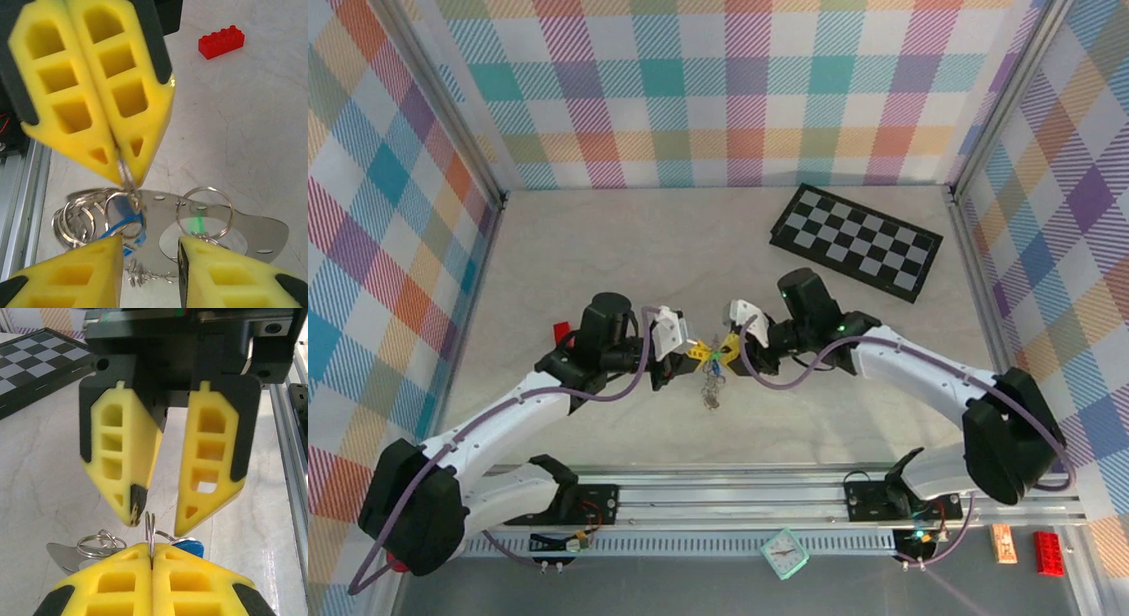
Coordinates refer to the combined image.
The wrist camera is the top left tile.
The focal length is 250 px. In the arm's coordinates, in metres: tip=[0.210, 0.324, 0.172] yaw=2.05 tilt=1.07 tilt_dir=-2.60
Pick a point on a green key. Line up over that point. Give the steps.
Green key: pixel (196, 225)
Spot straight below the gripper: (170, 296)
Gap right in the image ≈ 0.031 m
Gap up in the image ≈ 0.063 m
Image right, in the arm's axes = (cos(yaw), sin(yaw)) = (cos(2.05), sin(2.05)) = (-0.461, 0.887)
Image up, in the arm's axes = (-sin(yaw), cos(yaw)) = (-0.887, -0.461)
Move = gap right × image right + gap up × image up = 0.031 × (-0.461, 0.887) + 0.063 × (-0.887, -0.461) = (-0.070, -0.002) m
Goal = tip + move = (0.210, 0.324) + (-0.070, -0.002) = (0.140, 0.322) m
Distance to move = √((-0.070)² + (-0.002)²) = 0.070 m
Lined up before the move (within 0.02 m)? 0.070 ≥ 0.02, so no
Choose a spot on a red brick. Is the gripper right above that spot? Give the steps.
Red brick: pixel (221, 43)
Spot straight below the gripper: (170, 296)
Gap right in the image ≈ 0.099 m
Gap up in the image ≈ 0.334 m
Image right, in the arm's axes = (cos(yaw), sin(yaw)) = (cos(2.05), sin(2.05)) = (-0.461, 0.887)
Image up, in the arm's axes = (-sin(yaw), cos(yaw)) = (-0.887, -0.461)
Move = gap right × image right + gap up × image up = 0.099 × (-0.461, 0.887) + 0.334 × (-0.887, -0.461) = (-0.342, -0.066) m
Goal = tip + move = (0.210, 0.324) + (-0.342, -0.066) = (-0.132, 0.258) m
Distance to move = √((-0.342)² + (-0.066)²) = 0.348 m
Lined up (within 0.02 m)? 0.348 ≥ 0.02, so no
